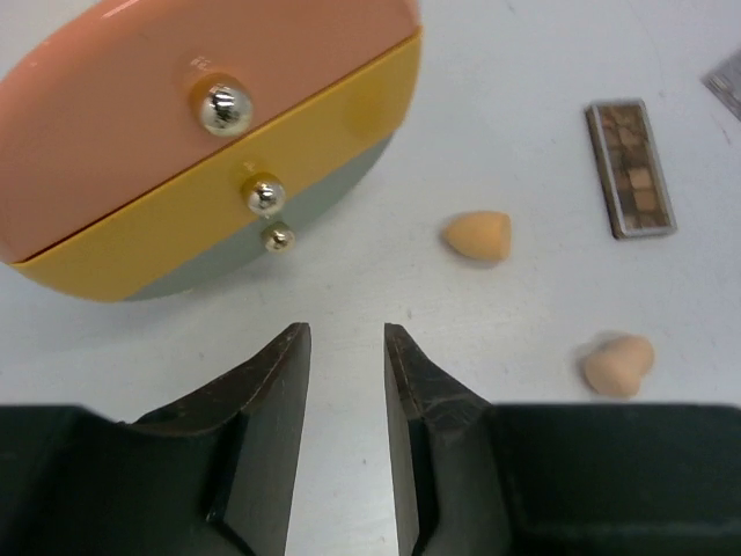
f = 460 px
**To push the yellow drawer at [170, 225] out of the shot without it ever being centred, should the camera turn left or right?**
right

**If you stood behind the camera looking the way it points, which hand would be on the side of the yellow drawer at [170, 225]: left or right?**
left

